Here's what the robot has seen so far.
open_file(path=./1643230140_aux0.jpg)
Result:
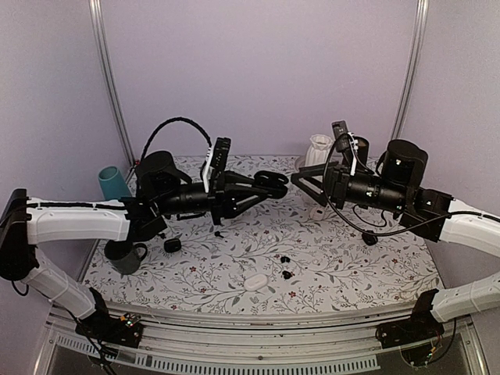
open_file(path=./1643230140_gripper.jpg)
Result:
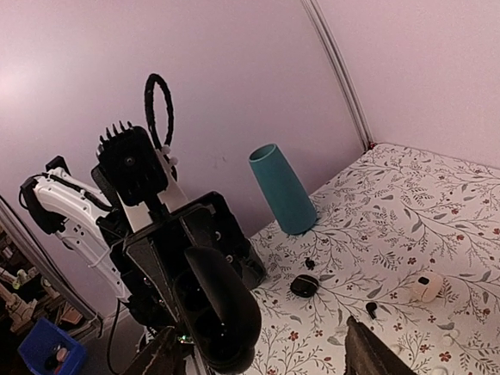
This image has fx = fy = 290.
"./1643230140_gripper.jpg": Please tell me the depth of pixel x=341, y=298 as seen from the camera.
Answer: 0.480 m, roughly.
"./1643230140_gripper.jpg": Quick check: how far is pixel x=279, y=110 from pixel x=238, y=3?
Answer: Best guess: 0.321 m.
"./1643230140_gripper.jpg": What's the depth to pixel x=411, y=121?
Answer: 0.699 m, roughly.
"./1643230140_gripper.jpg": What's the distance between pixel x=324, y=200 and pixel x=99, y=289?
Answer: Just about 0.685 m.
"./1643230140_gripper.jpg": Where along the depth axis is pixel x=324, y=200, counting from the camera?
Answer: 0.759 m or so.
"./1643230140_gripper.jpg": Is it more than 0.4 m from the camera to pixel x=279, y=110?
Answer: yes
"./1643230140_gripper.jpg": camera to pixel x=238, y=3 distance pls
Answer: 0.677 m.
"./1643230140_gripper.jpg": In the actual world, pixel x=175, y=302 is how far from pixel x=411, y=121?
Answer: That's roughly 0.768 m.
